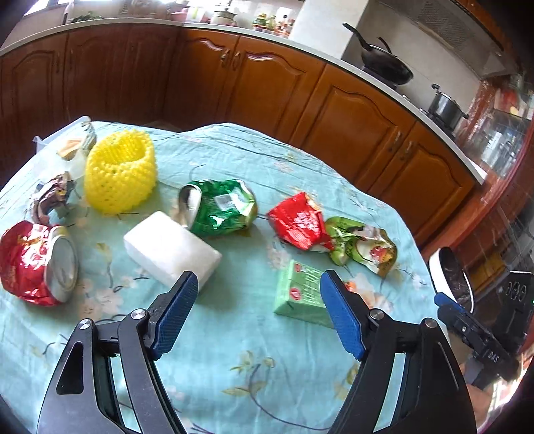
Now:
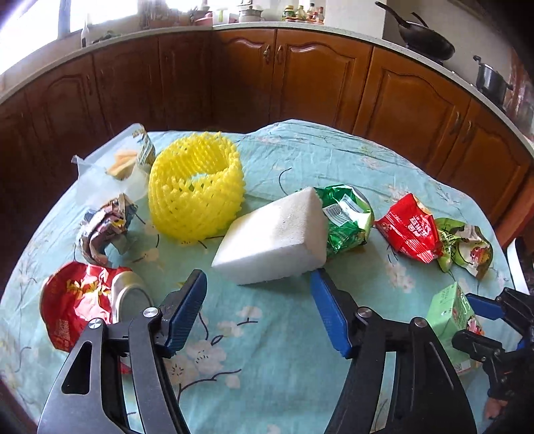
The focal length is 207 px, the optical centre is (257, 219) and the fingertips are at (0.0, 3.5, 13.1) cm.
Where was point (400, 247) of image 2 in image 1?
[283, 236]
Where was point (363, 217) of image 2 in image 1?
[246, 206]
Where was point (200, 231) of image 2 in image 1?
[118, 205]
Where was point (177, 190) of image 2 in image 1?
[103, 171]
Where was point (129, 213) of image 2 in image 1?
[69, 187]
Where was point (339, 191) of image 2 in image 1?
[232, 184]
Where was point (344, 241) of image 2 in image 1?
[223, 221]
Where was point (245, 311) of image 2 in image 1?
[141, 269]
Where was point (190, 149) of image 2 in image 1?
[120, 141]
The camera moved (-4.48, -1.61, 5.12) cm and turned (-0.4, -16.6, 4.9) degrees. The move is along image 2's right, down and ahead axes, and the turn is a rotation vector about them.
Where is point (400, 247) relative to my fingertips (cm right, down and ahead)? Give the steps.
In image 1: (283, 236)
Lens distortion: too large to triangulate
Depth by eye ≈ 17.2 cm
Right of the camera ≈ 14.6 cm
Down from the camera ≈ 2.9 cm
From the fingertips = (right, down, depth) - fingertips = (14.6, 2.9, 17.2) - (0.0, 3.5, 13.1) = (14.6, -0.6, 4.1) cm
Would closing now pinch that exact spot? no
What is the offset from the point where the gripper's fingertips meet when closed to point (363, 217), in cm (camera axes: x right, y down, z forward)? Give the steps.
In image 1: (246, 206)
Lens distortion: too large to triangulate
Depth by eye ≈ 17.3 cm
Right of the camera ≈ 9.9 cm
Down from the camera ≈ -0.2 cm
From the fingertips = (right, down, depth) - fingertips = (9.9, -0.2, 17.3) - (0.0, 3.5, 13.1) = (9.9, -3.7, 4.2) cm
Would closing now pinch that exact spot? no
